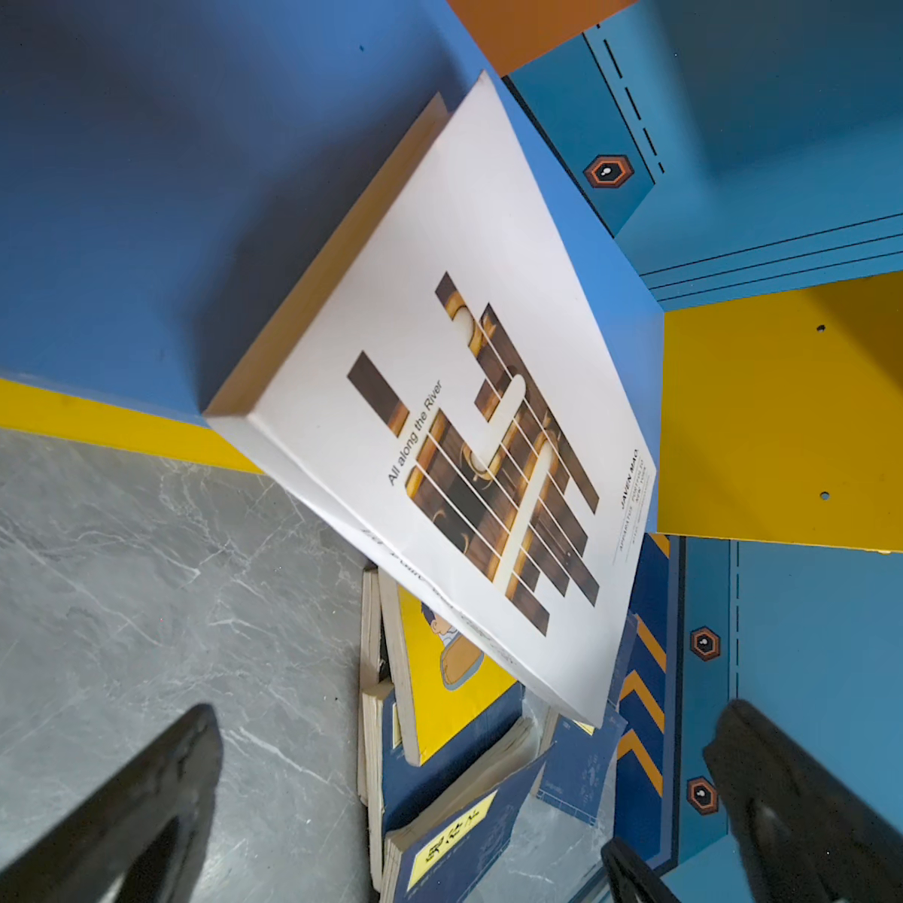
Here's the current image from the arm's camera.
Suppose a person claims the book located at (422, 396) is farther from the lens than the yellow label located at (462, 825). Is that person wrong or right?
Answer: Wrong
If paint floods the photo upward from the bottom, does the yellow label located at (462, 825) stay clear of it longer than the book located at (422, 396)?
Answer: No
